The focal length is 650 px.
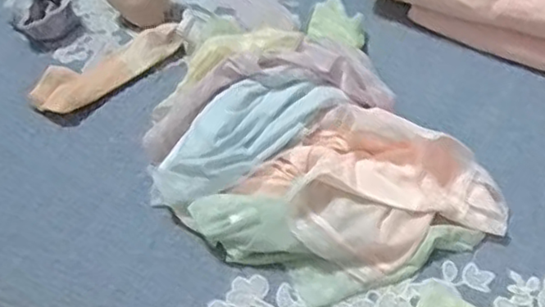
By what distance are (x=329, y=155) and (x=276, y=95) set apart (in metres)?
0.07

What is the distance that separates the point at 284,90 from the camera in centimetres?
52.0

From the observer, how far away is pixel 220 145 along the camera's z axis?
1.650 ft

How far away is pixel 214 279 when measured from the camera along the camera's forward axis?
0.49 meters

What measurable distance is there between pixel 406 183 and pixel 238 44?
6.99 inches

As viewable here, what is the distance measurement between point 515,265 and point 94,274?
1.052 feet

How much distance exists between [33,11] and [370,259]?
379 mm

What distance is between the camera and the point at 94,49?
651 millimetres

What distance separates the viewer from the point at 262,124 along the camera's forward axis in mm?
511

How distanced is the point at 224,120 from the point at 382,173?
12.9 cm

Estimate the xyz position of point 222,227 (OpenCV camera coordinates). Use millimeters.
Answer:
(-36, 56, 486)

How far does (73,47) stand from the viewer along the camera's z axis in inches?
25.61

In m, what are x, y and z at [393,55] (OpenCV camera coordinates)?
(0.118, -0.094, 0.616)

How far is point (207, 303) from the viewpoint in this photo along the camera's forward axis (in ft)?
1.58

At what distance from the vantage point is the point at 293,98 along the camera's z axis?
0.52m

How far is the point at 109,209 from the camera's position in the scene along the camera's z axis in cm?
54.1

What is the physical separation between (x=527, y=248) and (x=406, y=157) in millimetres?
119

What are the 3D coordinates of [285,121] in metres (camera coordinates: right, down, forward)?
(0.012, -0.025, 0.514)
